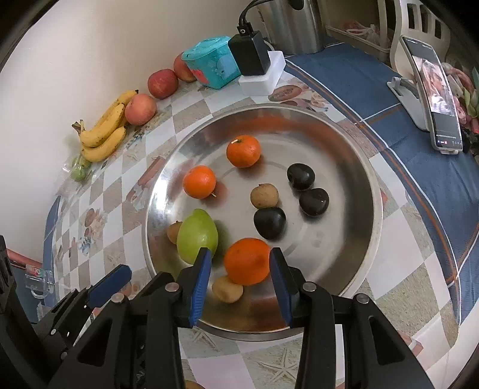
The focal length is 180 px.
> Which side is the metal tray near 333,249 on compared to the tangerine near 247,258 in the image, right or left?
right
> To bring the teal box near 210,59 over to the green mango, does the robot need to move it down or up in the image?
down
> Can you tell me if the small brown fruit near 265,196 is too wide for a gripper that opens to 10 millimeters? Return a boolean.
true
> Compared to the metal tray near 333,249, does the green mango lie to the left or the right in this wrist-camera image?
left
